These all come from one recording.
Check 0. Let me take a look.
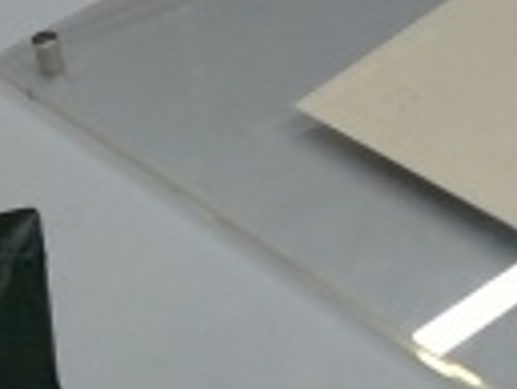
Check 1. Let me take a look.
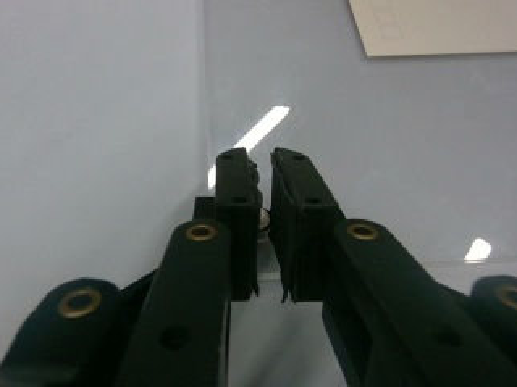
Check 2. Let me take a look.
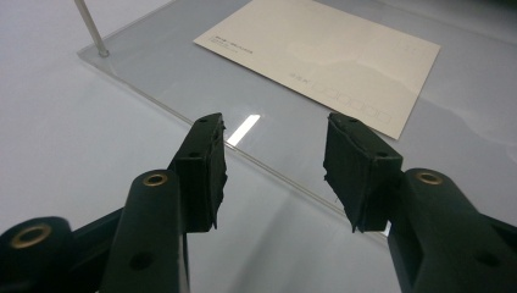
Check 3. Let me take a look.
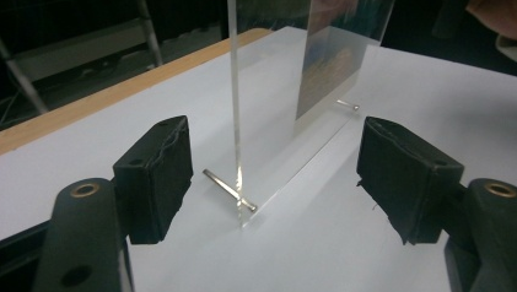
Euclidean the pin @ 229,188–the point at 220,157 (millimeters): 52
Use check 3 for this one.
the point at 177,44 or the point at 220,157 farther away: point at 177,44
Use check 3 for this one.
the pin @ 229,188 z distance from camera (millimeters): 278
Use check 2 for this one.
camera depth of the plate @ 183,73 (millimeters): 211
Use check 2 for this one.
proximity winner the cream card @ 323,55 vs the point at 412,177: point at 412,177
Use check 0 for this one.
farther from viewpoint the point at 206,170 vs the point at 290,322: point at 206,170
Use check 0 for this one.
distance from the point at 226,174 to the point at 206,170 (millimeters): 6
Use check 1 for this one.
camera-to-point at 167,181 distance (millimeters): 122
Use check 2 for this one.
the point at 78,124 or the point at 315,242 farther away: point at 78,124
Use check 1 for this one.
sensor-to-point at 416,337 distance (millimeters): 53
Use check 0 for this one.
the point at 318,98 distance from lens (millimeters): 281
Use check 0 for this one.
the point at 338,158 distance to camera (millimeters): 255
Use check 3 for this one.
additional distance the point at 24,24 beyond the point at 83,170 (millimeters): 1087
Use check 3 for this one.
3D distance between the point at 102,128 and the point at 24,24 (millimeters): 1561
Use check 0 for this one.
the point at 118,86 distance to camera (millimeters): 279
